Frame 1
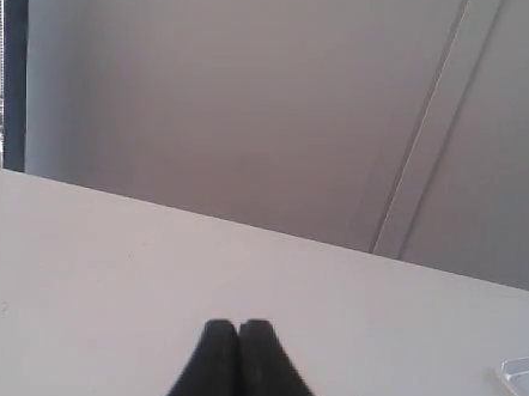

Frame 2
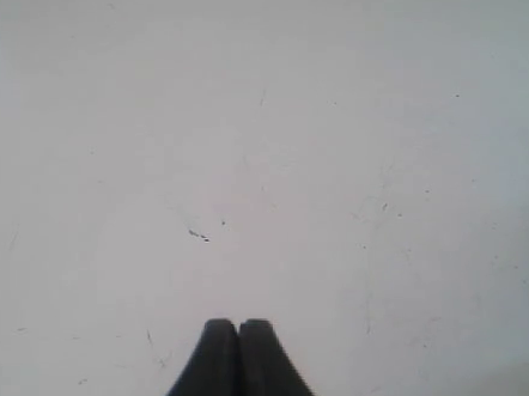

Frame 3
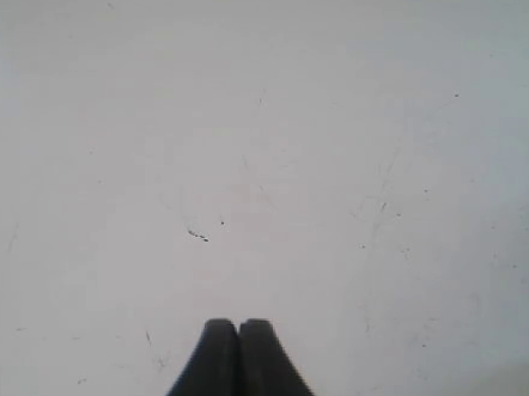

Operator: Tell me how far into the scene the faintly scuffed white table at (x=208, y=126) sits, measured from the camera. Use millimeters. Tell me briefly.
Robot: I'd estimate 391 mm.
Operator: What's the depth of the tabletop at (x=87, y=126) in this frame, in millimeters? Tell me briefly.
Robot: About 391 mm.
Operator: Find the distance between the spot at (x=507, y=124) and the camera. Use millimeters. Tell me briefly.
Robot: Approximately 392 mm.
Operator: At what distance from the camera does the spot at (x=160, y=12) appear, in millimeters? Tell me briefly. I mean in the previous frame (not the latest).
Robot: I'd say 526 mm.
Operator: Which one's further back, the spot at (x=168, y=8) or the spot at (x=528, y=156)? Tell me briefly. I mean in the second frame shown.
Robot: The spot at (x=168, y=8) is further away.
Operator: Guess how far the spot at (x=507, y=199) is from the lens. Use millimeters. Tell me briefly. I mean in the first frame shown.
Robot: 1193 mm.
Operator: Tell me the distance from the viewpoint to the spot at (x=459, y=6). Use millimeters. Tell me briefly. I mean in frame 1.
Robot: Its depth is about 1059 mm.
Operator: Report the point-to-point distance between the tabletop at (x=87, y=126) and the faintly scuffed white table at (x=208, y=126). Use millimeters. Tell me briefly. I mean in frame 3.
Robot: roughly 82 mm
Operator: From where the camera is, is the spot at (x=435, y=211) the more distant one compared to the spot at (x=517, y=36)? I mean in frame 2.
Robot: no
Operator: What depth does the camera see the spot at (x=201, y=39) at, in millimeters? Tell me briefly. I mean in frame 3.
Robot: Maybe 486 mm.
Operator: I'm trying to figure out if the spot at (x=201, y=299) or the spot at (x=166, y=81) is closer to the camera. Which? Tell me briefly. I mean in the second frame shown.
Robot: The spot at (x=201, y=299) is closest.
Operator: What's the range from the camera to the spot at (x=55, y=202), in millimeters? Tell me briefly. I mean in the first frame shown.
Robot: Depth: 821 mm.
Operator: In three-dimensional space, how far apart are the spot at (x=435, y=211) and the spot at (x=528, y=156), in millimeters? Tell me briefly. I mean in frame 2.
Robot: 81 mm or so.
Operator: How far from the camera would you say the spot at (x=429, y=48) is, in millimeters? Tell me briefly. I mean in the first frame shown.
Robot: Estimated at 1087 mm.
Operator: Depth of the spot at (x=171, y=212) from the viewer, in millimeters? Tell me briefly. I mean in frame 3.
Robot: Estimated at 328 mm.
